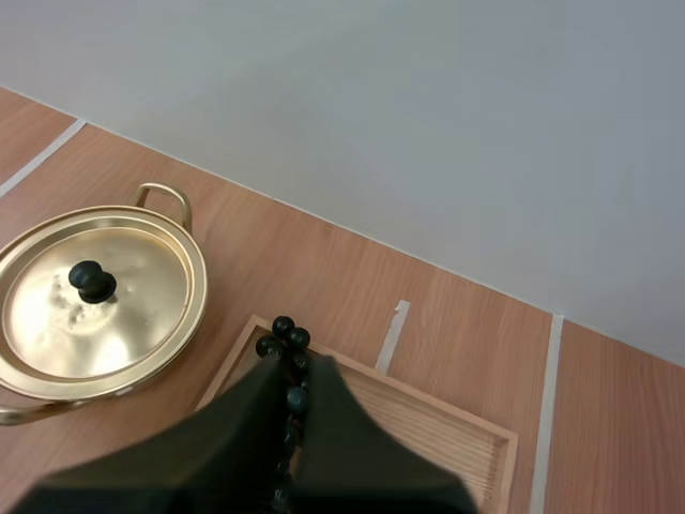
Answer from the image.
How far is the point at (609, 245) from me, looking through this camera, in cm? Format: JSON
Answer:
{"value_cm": 35.8}
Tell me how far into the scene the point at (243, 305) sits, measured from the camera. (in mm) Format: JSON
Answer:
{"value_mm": 416}
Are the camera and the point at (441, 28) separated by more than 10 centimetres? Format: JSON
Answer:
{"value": true}
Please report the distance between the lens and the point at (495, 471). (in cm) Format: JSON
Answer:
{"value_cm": 35.5}
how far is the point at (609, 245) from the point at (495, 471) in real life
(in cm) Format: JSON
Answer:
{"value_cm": 21.9}
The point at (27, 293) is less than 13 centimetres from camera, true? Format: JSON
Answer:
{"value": false}
